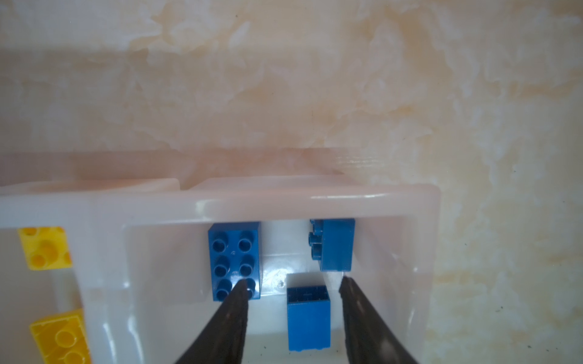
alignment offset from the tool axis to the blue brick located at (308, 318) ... 1.2 cm right; 6.6 cm down
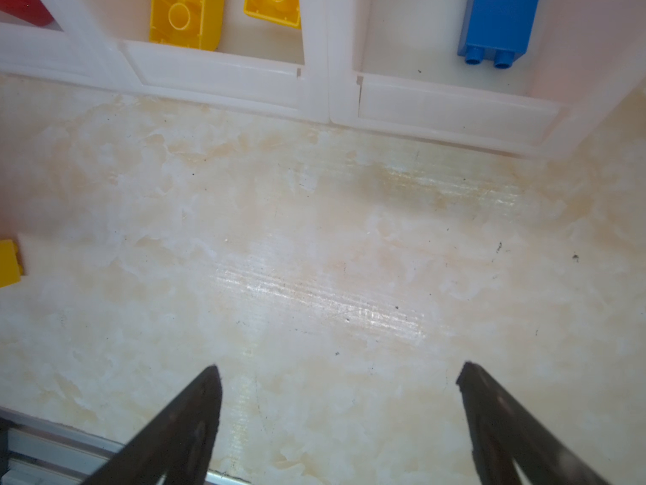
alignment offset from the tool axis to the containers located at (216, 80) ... 6.2 cm left; 8.1 cm up
